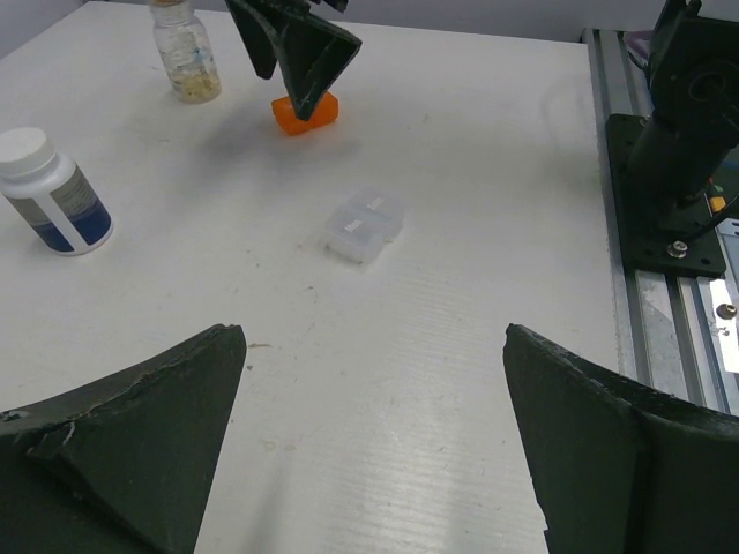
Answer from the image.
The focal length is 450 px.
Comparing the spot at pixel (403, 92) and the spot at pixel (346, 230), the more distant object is the spot at pixel (403, 92).
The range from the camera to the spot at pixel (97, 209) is 349mm.
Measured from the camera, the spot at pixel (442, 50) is 543mm away.
